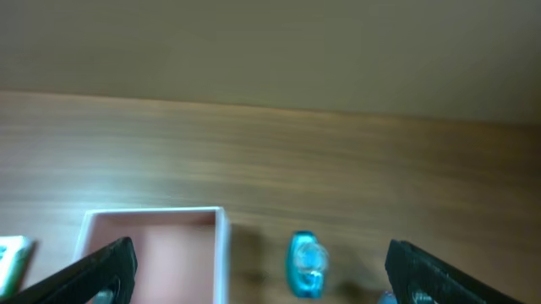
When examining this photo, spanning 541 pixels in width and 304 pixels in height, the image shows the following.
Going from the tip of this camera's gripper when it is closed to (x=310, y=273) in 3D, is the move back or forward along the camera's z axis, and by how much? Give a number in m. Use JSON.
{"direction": "forward", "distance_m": 0.200}

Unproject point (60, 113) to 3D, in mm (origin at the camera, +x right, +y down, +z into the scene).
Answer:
(-448, -81, 587)

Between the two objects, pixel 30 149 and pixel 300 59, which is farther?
pixel 30 149

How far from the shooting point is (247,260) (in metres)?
0.44

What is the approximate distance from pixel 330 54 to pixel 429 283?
1.398ft

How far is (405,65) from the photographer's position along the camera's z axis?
17.82 inches

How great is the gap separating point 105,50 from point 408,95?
1.853ft

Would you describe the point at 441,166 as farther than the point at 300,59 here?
Yes

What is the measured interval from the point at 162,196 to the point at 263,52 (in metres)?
0.31

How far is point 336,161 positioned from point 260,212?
0.577ft

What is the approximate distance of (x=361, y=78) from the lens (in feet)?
1.61

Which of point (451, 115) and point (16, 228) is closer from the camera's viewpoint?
point (16, 228)

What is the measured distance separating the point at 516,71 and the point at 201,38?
0.51m

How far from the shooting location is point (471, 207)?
484 mm

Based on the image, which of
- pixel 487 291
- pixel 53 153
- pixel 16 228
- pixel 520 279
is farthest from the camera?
pixel 53 153

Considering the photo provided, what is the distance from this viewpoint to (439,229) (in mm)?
466

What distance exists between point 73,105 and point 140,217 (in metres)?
0.35

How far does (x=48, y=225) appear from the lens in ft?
1.55

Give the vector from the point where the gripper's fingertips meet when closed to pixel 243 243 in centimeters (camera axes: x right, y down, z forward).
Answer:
(-4.0, 11.9, 36.2)

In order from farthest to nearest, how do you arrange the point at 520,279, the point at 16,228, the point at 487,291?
1. the point at 16,228
2. the point at 520,279
3. the point at 487,291

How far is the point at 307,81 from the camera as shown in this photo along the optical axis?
0.51 meters

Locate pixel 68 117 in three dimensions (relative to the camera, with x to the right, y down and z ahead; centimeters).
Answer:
(-42.6, -7.2, 58.2)

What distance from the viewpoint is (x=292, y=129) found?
0.56m

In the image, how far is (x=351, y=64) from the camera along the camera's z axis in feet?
1.52

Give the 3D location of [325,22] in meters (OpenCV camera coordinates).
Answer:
(0.083, -0.186, 0.393)

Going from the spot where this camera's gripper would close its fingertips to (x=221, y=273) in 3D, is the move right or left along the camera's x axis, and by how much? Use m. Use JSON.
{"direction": "left", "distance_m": 0.061}

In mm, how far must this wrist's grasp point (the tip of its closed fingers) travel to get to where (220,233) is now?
304
